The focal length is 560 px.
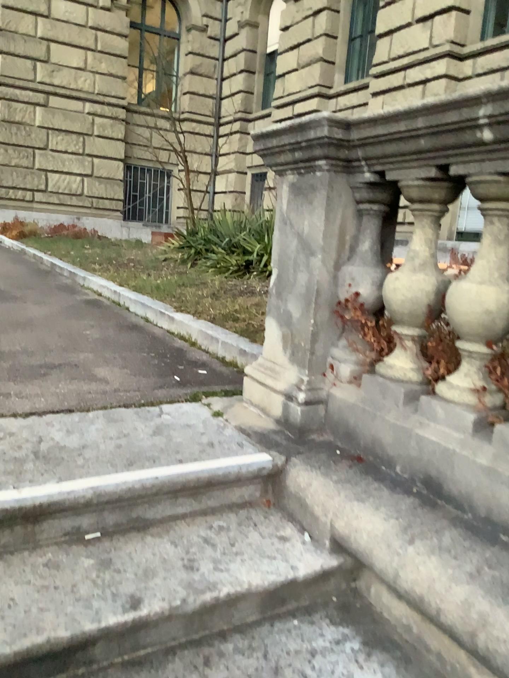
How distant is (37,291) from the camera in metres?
4.75

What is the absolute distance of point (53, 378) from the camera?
2.42 metres

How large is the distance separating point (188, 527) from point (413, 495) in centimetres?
64

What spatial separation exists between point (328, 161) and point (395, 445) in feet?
3.08

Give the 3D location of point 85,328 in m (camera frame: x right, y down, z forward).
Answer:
(-1.06, -0.02, 3.54)

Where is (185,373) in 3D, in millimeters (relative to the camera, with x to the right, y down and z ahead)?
(-322, 199, 2656)

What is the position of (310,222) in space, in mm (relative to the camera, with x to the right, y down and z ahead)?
(199, -383, 1969)

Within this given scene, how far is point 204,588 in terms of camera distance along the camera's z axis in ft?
4.48

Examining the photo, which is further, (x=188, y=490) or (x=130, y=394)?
(x=130, y=394)

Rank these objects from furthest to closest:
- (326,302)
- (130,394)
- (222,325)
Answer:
(222,325) > (130,394) > (326,302)

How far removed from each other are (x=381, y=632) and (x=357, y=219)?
1258 mm

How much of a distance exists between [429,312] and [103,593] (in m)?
1.16

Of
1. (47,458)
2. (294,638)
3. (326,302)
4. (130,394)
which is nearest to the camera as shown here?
(294,638)

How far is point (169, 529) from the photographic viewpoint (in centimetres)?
158

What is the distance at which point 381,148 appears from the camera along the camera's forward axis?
167 centimetres

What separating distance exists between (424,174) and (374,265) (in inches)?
15.6

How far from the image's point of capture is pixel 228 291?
445cm

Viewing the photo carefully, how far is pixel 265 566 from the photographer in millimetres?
1479

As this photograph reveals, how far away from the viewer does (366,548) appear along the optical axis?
1400 millimetres

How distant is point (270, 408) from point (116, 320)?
6.87 ft

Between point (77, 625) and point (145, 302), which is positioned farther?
point (145, 302)

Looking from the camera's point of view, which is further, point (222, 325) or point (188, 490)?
point (222, 325)

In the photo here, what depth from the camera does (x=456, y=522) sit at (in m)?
1.43
